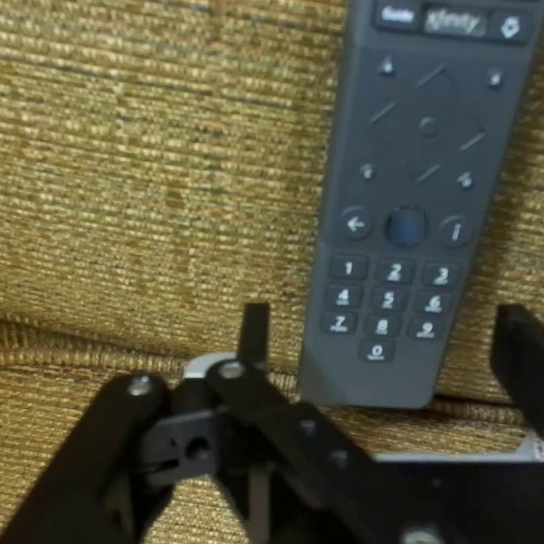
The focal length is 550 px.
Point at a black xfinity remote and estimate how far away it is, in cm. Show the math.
Pixel: (406, 200)
Edge pixels: (324, 187), (486, 210)
Apparent size = √((486 − 324)² + (210 − 187)²) = 164 px
True size ≈ 4.3 cm
Depth = focal length × true size / apparent size = 550 × 4.3 / 164 = 14.4 cm
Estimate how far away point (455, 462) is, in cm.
9.6
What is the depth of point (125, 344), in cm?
21.9
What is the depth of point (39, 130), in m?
0.158
